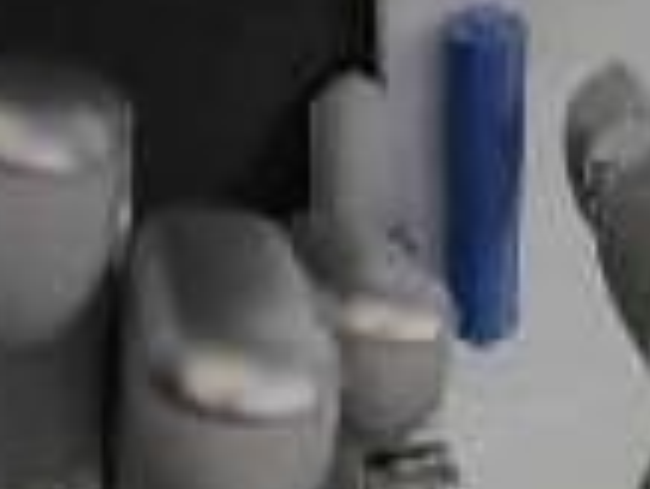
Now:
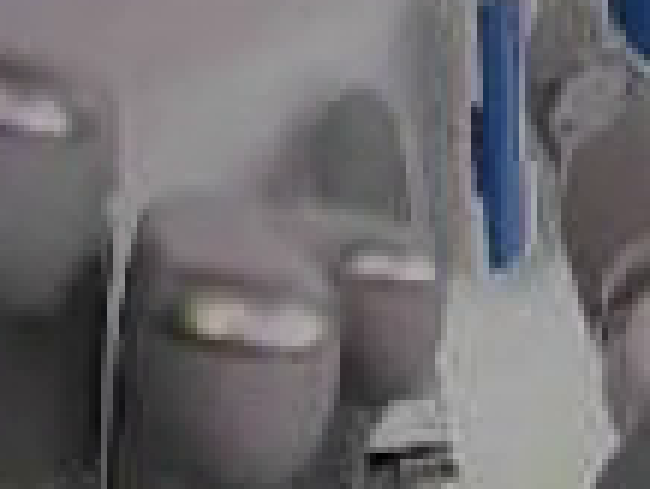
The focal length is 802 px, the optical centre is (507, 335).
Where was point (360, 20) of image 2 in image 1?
out of view
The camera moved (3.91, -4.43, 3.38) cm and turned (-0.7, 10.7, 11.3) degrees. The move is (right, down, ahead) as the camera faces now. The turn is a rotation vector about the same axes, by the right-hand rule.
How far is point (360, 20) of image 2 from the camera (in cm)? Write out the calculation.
Match in image 1: out of view, so can't triangulate
Estimated depth ≈ 14.2 cm
